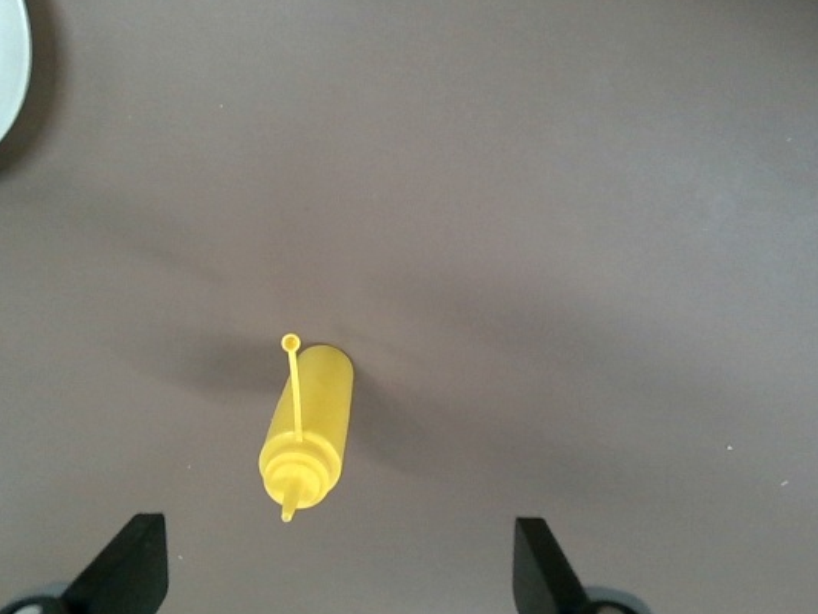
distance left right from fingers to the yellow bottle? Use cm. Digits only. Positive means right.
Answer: -3.3
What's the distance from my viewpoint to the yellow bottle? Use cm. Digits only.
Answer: 33.8
